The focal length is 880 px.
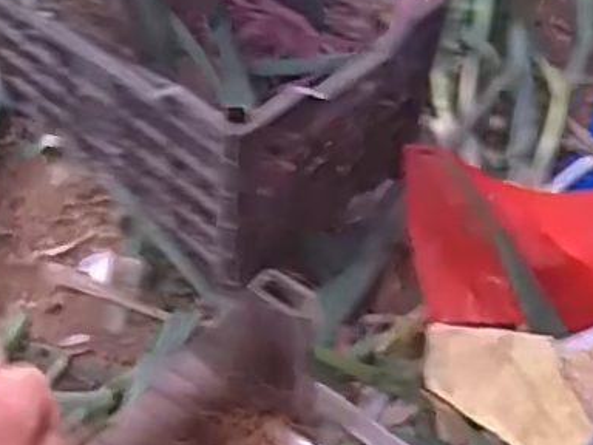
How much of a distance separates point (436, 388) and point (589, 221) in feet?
0.767

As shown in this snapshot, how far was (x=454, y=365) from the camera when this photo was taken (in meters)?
0.896

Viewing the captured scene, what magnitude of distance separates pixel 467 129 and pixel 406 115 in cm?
11.5

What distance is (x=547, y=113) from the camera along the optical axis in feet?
3.921

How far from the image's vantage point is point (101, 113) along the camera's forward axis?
3.122 ft

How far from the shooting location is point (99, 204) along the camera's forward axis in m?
1.058

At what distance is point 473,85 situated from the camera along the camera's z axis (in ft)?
3.965

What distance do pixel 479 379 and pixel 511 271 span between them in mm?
132

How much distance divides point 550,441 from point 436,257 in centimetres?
20.8

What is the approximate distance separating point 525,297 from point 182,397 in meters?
0.433

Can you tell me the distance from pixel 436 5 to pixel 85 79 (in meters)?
0.372

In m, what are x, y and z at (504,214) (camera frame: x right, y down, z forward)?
(0.224, -0.009, 0.999)

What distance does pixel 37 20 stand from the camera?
0.978 meters

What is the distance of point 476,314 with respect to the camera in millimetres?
916

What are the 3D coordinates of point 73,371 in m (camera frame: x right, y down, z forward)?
(-0.240, 0.160, 0.916)

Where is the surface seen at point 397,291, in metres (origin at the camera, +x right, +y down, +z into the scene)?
(0.109, 0.076, 0.992)

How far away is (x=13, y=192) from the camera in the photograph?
3.517 ft

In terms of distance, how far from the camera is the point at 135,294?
37.74 inches
